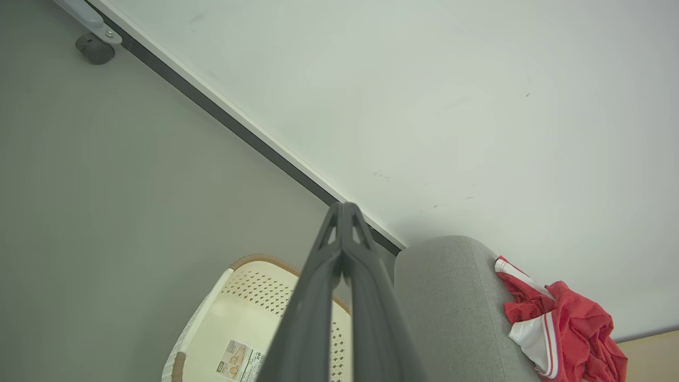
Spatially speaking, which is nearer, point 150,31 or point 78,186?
point 78,186

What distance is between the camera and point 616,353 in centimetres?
45.1

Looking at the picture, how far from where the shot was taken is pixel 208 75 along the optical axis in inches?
24.76

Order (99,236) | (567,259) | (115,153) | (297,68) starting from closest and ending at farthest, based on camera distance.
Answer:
(99,236) < (115,153) < (297,68) < (567,259)

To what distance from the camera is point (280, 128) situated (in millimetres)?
699

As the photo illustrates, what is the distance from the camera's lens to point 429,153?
679 millimetres

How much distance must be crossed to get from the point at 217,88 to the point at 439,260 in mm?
716

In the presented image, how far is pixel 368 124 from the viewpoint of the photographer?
0.652 m

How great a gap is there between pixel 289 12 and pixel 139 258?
552 mm

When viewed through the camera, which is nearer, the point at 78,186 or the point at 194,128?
the point at 78,186

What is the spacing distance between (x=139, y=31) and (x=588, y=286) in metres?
1.610

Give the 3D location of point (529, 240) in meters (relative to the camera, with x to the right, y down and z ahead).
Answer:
(0.607, 0.121, 0.822)

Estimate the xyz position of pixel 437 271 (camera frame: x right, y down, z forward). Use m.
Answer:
(0.240, 0.171, 0.643)

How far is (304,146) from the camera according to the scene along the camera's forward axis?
72.5 cm

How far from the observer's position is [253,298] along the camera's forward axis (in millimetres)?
524

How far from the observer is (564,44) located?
1.570 feet

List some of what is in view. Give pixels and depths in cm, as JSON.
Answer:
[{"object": "sticker", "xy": [241, 360], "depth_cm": 46.8}]
